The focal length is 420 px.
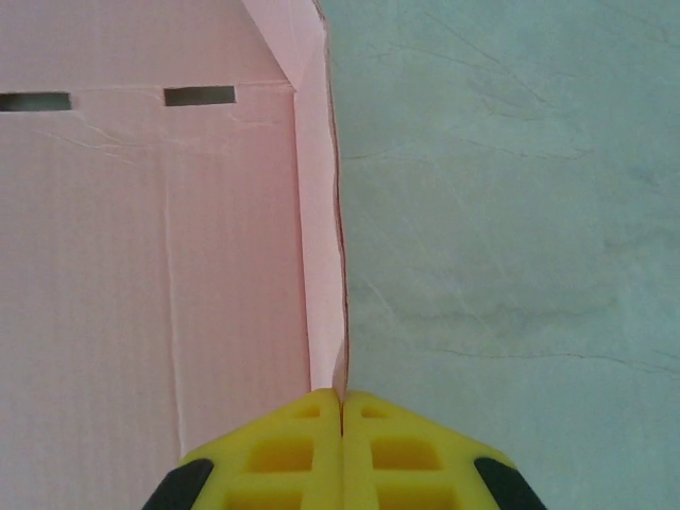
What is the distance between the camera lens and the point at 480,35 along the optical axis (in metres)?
0.154

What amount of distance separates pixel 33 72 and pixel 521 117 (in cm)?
16.0

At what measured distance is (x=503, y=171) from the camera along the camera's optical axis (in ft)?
0.503

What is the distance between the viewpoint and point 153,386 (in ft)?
0.395

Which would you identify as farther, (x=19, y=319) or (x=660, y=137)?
(x=660, y=137)

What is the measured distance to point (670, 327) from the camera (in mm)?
167

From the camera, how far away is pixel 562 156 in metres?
0.159

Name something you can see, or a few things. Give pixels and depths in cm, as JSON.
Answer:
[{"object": "panel", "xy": [160, 243], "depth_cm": 12.1}]

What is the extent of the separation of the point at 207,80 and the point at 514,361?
0.141 meters

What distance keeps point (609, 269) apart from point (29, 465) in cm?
20.5

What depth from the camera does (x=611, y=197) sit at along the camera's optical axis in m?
0.163

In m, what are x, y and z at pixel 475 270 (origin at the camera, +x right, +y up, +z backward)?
(0.050, -0.005, -0.149)

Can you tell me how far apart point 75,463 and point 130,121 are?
0.324 ft

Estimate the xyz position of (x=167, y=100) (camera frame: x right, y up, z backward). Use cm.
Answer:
(-5.0, 4.6, -12.3)

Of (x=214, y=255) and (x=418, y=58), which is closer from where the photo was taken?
(x=214, y=255)

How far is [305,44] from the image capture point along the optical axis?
13.0 centimetres

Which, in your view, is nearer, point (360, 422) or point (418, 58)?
point (360, 422)

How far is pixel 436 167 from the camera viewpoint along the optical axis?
0.148 meters
